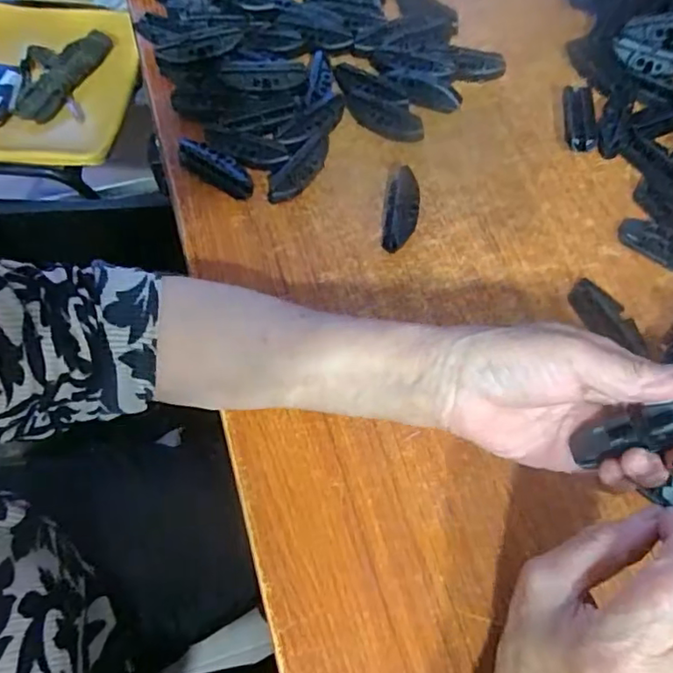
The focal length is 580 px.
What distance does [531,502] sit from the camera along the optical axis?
0.35 m

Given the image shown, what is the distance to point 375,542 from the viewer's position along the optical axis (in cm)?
33.8

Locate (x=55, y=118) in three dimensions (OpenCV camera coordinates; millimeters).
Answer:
(-433, -336, 920)

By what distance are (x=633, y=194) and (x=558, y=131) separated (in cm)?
8.3

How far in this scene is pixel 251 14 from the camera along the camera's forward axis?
0.52m

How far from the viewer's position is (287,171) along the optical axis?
443mm

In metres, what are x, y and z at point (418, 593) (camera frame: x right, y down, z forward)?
(0.047, 0.147, 0.324)

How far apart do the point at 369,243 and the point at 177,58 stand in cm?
22.3

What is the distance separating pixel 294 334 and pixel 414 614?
0.17m

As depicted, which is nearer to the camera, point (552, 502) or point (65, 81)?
point (552, 502)

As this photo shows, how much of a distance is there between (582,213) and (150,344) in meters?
0.34

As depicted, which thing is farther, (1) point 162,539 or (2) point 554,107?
(2) point 554,107

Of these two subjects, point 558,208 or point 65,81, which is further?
point 65,81

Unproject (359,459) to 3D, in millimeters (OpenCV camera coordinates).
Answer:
(15, 77, 361)

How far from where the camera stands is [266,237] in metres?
0.44

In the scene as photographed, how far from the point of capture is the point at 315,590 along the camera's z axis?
12.86 inches

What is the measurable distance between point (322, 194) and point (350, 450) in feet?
0.68

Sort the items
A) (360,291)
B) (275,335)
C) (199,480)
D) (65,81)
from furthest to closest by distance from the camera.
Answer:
1. (65,81)
2. (199,480)
3. (360,291)
4. (275,335)

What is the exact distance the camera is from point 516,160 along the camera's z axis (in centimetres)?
47.7

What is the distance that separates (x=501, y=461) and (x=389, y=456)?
71 millimetres

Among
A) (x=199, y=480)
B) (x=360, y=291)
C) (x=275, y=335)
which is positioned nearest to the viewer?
(x=275, y=335)

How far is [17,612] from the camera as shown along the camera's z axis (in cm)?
28.0

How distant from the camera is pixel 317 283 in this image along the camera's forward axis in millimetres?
424
